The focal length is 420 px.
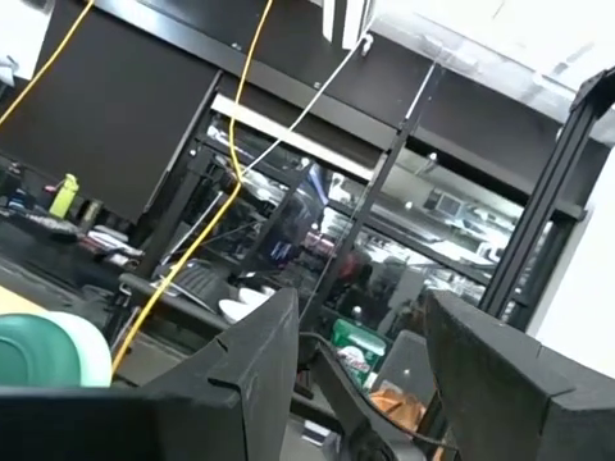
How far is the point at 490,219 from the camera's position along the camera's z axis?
345.1 cm

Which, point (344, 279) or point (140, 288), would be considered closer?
point (140, 288)

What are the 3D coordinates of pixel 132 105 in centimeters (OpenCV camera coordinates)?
(-143.8, -102.6, 342.3)

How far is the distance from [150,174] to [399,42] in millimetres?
2312

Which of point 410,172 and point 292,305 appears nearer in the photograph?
point 292,305

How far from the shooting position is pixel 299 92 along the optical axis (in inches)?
136.79

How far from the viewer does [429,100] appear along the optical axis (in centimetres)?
335.7

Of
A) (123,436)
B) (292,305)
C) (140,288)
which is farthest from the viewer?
(140,288)

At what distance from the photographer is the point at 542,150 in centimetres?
322.0

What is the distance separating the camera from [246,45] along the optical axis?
3.553 metres

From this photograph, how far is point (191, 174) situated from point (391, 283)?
2.622 metres

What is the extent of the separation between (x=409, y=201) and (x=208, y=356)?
11.633ft

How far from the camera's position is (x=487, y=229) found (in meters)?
3.452

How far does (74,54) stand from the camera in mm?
3456

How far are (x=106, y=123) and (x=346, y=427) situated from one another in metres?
3.508

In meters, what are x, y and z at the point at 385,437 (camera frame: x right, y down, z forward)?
(0.087, 0.232, 0.458)

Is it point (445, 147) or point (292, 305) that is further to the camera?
point (445, 147)

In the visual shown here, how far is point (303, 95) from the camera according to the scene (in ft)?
11.382

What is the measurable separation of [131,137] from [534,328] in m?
3.434

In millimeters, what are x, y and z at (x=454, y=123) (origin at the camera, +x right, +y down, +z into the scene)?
(1178, -860, 3318)

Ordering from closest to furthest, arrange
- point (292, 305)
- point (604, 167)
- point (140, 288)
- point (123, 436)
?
point (123, 436)
point (292, 305)
point (140, 288)
point (604, 167)

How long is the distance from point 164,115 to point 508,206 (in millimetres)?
2949

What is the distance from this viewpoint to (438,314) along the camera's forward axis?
0.092 m
